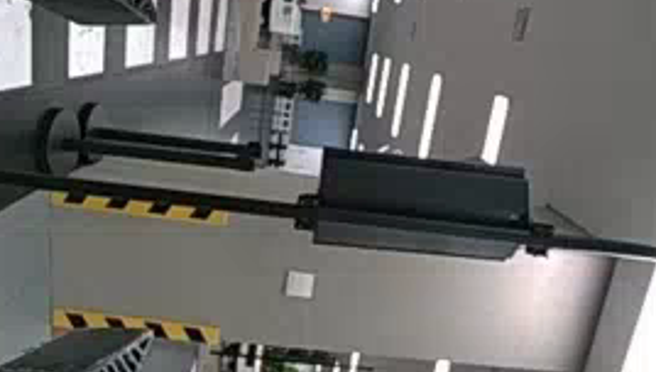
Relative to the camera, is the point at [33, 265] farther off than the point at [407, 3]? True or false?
False
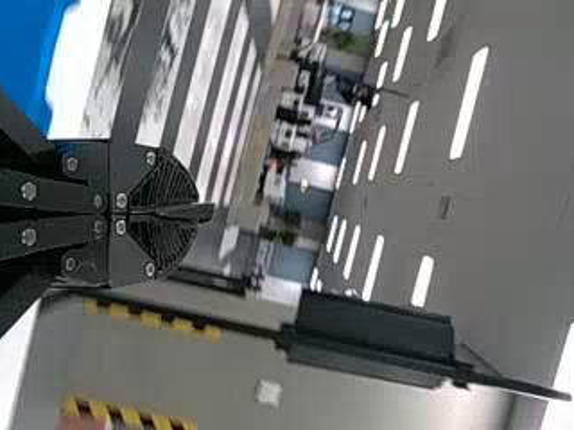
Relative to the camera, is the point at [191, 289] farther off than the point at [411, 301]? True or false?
False
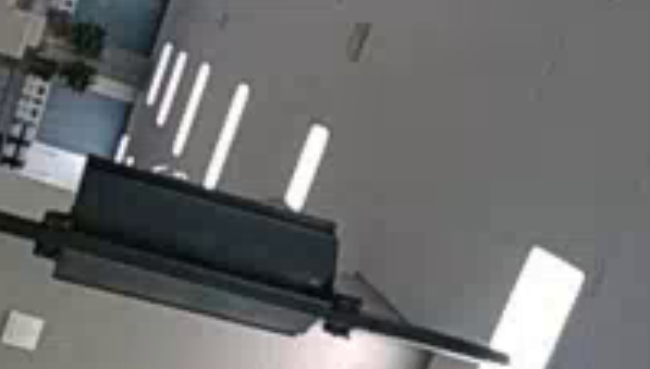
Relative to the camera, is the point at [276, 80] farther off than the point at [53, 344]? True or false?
True
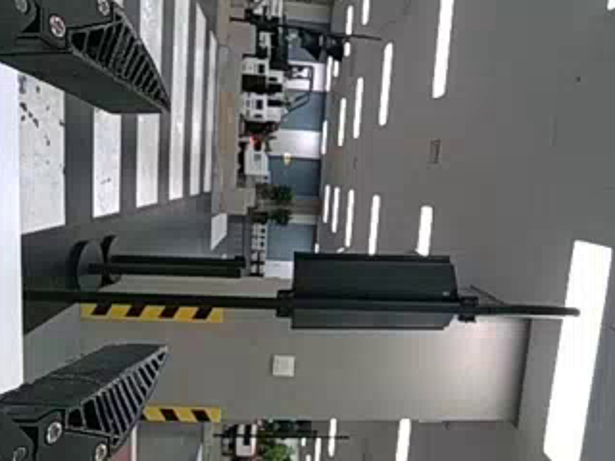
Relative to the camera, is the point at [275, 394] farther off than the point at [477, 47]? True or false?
False
